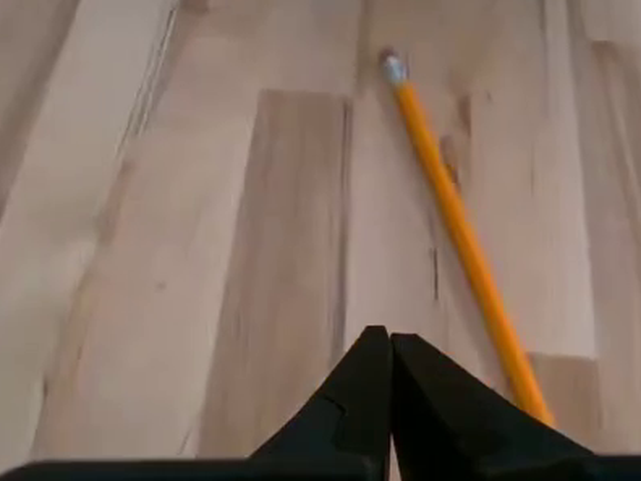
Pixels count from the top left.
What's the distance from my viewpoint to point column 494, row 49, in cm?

22.9 cm

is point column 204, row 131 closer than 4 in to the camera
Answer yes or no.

No

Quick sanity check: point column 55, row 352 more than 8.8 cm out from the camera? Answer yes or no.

Yes

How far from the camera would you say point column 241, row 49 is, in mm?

232 mm

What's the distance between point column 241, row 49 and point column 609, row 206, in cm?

16.4 cm

